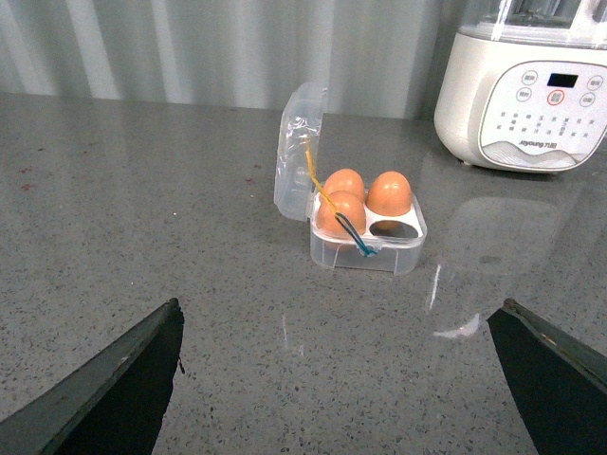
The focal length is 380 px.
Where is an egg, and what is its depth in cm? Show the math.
Location: (344, 179)
Endpoints: (328, 178), (363, 186)
Size in the image = √((363 − 328)² + (186 − 178)²) = 36 px
Real size ≈ 3.4 cm
Depth = focal length × real size ÷ size in the image = 380 × 3.4 ÷ 36 = 35.9 cm
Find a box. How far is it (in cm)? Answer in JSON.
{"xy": [396, 248], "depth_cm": 31.6}
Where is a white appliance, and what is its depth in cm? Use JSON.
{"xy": [522, 106], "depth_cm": 46.2}
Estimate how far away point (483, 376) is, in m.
0.246
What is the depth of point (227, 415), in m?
0.217
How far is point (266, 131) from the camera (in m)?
0.655
